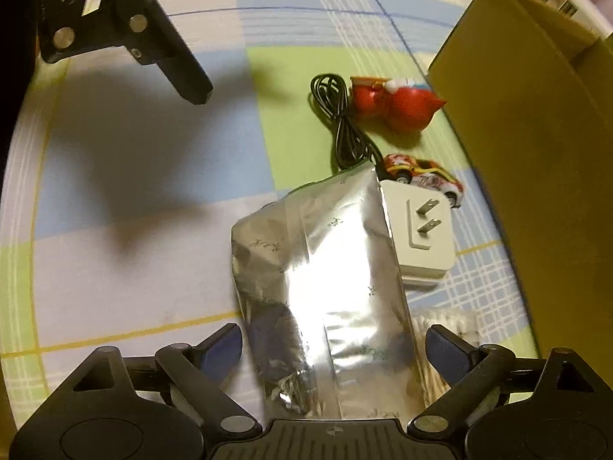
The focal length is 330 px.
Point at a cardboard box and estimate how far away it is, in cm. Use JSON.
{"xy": [564, 142], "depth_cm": 16.8}
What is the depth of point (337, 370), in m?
0.115
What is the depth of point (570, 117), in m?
0.157
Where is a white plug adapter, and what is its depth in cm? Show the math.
Location: (419, 214)
Opposite edges: (413, 185), (432, 285)
Apparent span = √((432 − 413)² + (285 − 185)²) = 102 px
True span ≈ 6.3 cm
Depth = focal length × true span ÷ apparent span = 330 × 6.3 ÷ 102 = 20.4 cm
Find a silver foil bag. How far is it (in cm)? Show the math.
Location: (313, 260)
Opposite edges: (246, 326), (403, 289)
Apparent span = √((403 − 246)² + (326 − 289)²) = 161 px
True span ≈ 6.4 cm
Depth = focal length × true span ÷ apparent span = 330 × 6.4 ÷ 161 = 13.1 cm
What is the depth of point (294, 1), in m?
0.276
